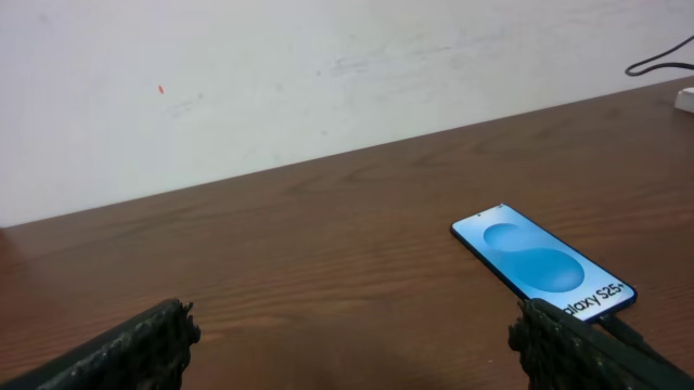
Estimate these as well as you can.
Prompt: Distance from camera to point (80,341): does it exceed 77 centimeters?
Response: No

Prompt: Is point (198,363) or is point (223,125) the farther one from the camera?
Response: Point (223,125)

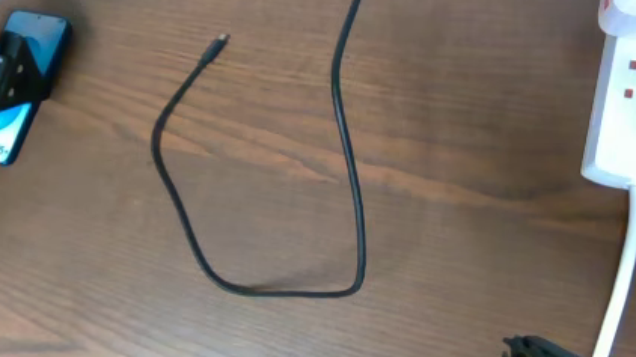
Prompt: Distance from camera to point (418,74): does it exceed 70 centimeters?
Response: No

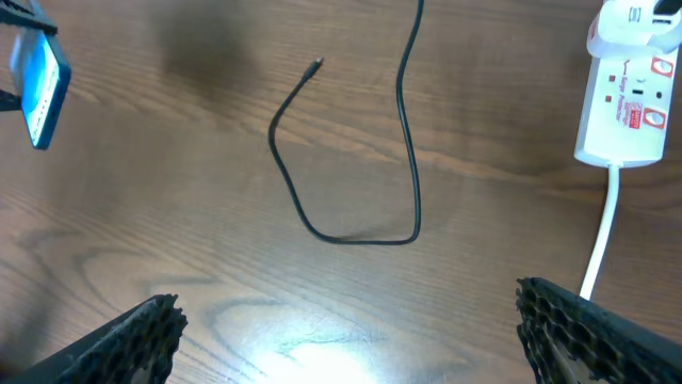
Prompt: Distance from camera to point (100,114): does it exceed 120 centimeters?
Response: No

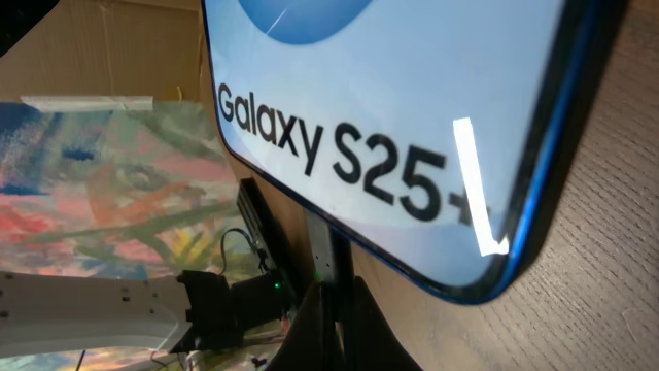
Prompt: Distance from camera to point (173,204): does it exceed 50 centimeters?
Response: Yes

